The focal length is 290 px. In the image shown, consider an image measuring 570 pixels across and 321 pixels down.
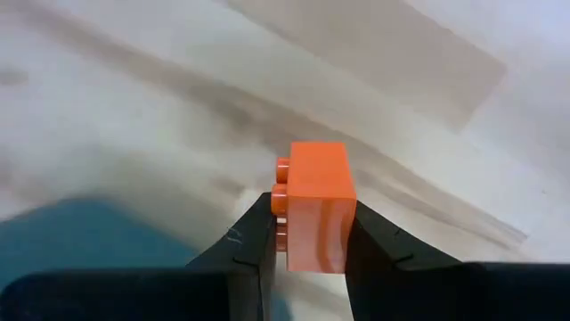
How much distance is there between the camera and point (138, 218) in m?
0.192

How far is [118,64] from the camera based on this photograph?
0.160 meters

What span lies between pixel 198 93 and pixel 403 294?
0.472ft

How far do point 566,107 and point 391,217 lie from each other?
11.3cm

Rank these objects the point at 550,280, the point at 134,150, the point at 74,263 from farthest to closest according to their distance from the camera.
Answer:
1. the point at 74,263
2. the point at 134,150
3. the point at 550,280

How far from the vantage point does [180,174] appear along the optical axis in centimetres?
18.1

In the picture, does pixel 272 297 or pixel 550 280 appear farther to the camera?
pixel 272 297

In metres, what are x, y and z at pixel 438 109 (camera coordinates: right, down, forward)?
(0.088, -0.028, 0.162)

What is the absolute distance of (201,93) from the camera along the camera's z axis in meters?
0.164

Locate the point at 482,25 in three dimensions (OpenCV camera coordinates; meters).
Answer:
(0.102, -0.068, 0.147)

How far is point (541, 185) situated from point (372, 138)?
0.358ft

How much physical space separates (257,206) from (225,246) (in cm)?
2.7

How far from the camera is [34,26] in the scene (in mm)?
155

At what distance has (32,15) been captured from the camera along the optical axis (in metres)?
0.154

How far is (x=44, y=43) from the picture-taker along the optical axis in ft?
0.519

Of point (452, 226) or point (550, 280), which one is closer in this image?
point (550, 280)

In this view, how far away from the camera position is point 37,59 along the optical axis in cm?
16.1

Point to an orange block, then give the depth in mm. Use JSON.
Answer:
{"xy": [313, 207], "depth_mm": 81}
